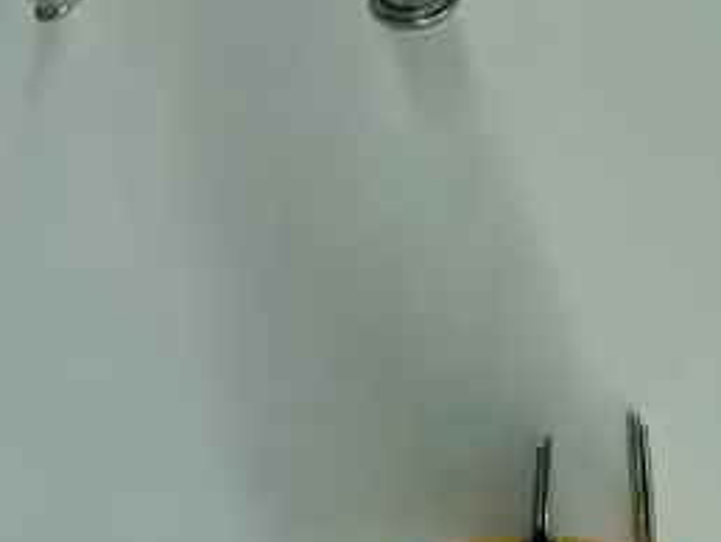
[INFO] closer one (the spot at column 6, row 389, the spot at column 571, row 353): the spot at column 571, row 353
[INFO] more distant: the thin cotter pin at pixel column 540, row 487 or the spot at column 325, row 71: the spot at column 325, row 71
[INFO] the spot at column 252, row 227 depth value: 0.152 meters
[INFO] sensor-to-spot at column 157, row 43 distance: 0.180 meters
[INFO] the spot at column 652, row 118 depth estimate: 0.139 meters
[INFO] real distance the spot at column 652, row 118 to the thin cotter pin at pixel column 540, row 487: 0.099 meters
